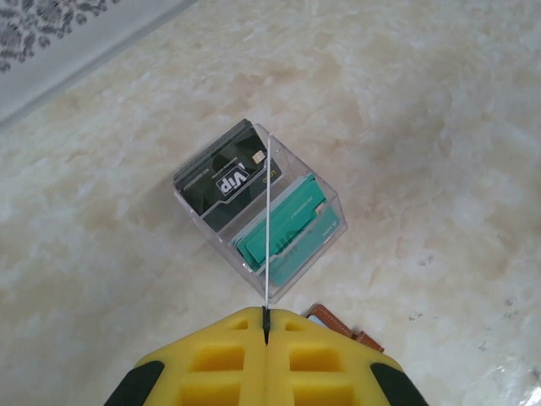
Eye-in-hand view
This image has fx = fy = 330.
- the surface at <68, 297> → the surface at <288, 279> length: 0.212 m
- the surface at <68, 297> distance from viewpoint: 0.317 m
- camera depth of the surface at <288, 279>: 0.299 m
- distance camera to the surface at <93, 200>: 0.366 m
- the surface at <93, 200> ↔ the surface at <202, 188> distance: 0.159 m
